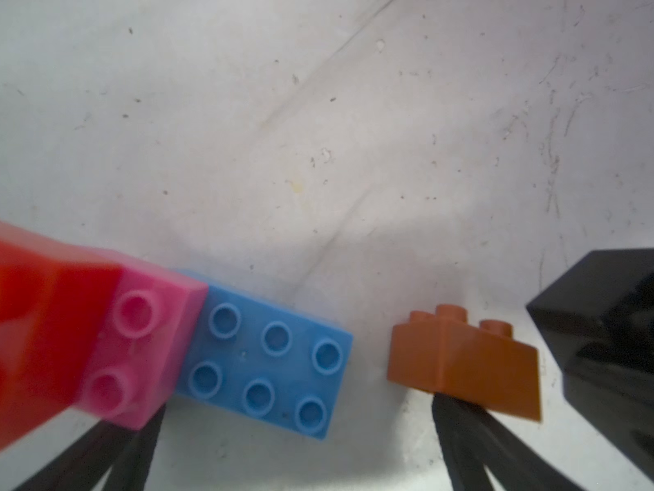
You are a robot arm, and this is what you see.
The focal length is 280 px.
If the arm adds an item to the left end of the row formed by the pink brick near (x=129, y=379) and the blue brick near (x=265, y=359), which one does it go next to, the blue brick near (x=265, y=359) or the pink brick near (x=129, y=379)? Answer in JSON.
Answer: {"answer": "the pink brick"}
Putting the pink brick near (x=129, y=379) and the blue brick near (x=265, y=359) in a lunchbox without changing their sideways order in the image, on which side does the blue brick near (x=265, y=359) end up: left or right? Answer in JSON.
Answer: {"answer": "right"}
